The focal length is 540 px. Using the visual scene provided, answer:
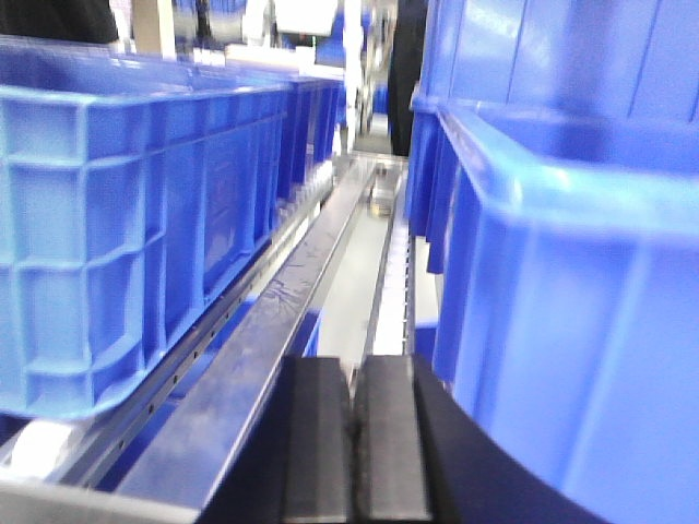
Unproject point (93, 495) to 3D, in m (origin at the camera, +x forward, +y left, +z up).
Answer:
(0.218, 0.103, -0.101)

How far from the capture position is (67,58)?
568 mm

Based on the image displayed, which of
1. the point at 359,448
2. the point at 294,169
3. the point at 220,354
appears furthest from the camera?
the point at 294,169

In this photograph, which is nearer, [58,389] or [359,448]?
[359,448]

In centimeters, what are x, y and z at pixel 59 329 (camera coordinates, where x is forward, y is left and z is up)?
(26.1, 13.9, -4.1)

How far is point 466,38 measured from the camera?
1.930ft

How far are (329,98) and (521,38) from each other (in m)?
0.408

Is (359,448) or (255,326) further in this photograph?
(255,326)

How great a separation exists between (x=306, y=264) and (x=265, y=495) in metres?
0.401

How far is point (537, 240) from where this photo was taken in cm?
16.3

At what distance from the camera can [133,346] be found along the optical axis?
0.972ft

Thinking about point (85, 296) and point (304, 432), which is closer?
point (304, 432)

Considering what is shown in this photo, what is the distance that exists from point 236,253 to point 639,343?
0.385 metres

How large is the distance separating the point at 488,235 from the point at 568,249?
0.025 metres

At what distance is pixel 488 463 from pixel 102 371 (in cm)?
25.2

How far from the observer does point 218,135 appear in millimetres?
392

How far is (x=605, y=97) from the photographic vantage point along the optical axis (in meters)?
0.572

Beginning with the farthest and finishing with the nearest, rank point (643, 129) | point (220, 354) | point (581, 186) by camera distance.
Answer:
point (643, 129) > point (220, 354) > point (581, 186)

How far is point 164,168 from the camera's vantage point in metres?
0.307

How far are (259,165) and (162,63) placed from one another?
0.162m

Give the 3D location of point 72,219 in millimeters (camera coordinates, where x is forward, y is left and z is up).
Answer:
(244, 124, 11)

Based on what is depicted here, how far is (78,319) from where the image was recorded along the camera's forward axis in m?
0.260

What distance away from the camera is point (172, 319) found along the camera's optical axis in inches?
14.07
